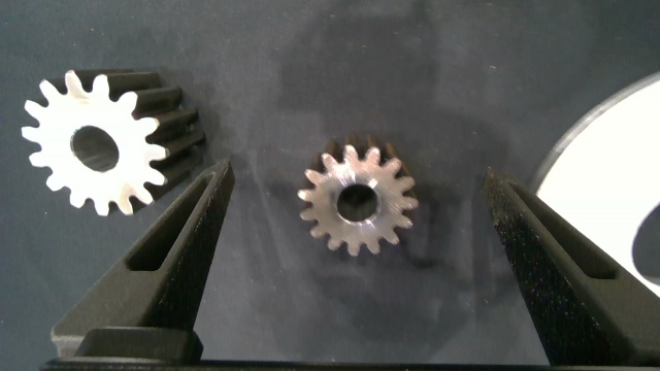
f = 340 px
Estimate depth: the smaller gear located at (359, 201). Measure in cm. 14.0 cm
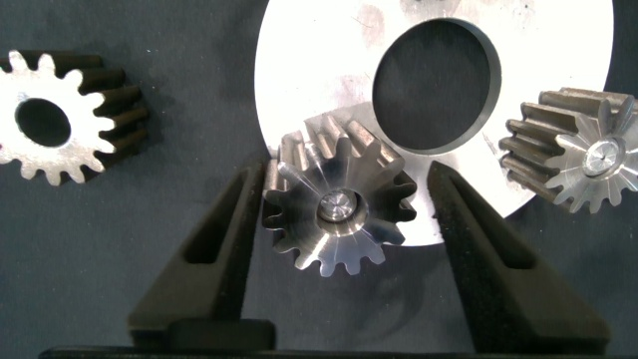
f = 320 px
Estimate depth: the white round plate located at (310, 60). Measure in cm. 11.9 cm
